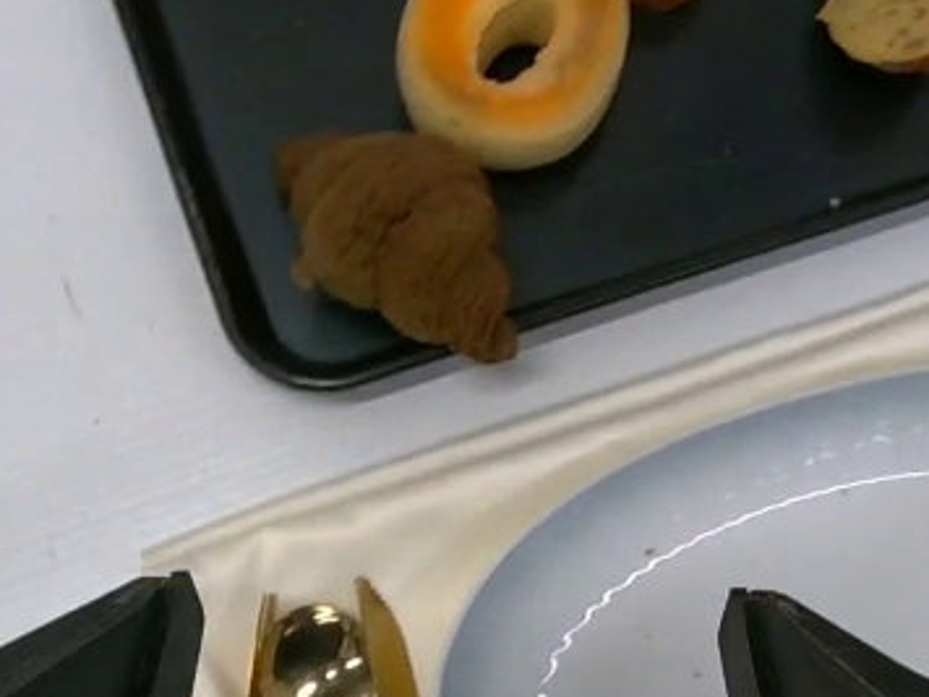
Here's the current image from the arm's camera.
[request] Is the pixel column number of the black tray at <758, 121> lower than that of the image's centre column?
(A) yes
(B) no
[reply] (B)
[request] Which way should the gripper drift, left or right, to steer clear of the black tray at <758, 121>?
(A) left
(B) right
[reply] (A)
